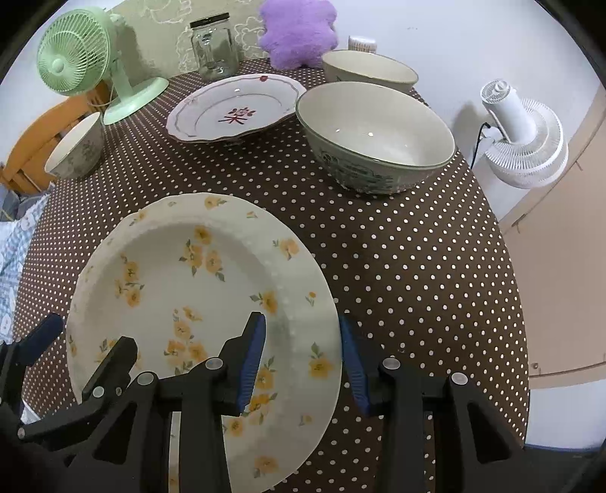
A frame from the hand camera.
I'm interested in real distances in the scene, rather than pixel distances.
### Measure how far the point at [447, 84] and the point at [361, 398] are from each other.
716 millimeters.

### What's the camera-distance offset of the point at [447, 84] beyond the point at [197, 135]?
171 millimeters.

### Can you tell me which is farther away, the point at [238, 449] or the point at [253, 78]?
The point at [253, 78].

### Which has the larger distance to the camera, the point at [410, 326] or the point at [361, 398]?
The point at [410, 326].

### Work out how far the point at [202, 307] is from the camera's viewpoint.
143 millimeters.

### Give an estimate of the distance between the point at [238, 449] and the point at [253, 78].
401 millimeters.

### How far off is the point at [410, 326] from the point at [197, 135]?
293 millimeters.

